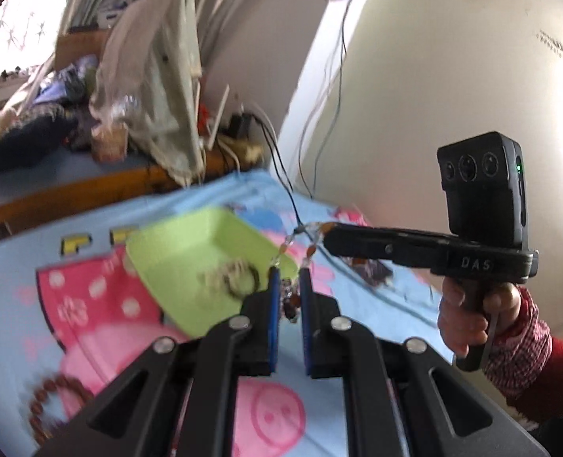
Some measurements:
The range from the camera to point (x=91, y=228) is 30.1 cm.
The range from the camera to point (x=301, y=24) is 43.5 cm.
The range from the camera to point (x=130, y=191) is 40.4 cm.
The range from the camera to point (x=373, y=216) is 61.4 cm.
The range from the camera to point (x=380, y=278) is 40.8 cm.
